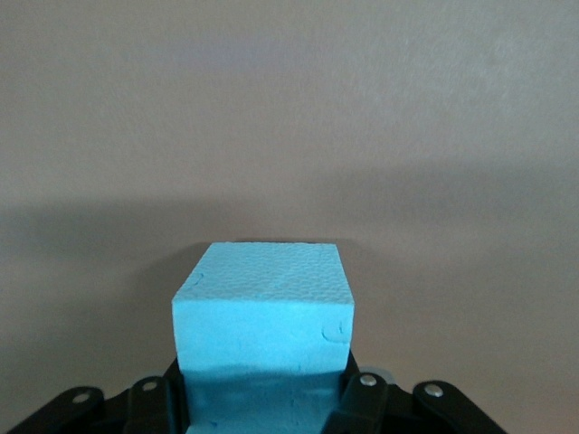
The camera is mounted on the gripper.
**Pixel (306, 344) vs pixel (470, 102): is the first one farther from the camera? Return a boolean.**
False

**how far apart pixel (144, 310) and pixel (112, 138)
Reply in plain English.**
Around 9.2 cm.

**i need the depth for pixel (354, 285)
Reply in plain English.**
Roughly 19.3 cm.

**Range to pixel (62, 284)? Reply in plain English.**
Approximately 18.6 cm.

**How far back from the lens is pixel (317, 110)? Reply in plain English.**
Maybe 17.4 cm.

